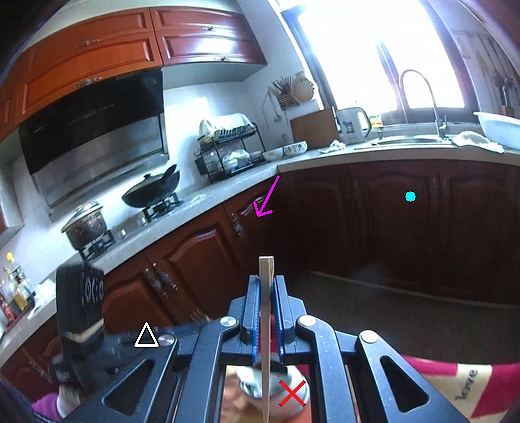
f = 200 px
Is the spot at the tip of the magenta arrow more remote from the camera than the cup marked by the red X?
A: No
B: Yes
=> B
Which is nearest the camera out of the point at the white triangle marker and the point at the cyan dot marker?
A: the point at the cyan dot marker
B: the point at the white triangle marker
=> B
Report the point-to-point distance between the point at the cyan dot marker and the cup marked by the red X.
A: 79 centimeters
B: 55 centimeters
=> A
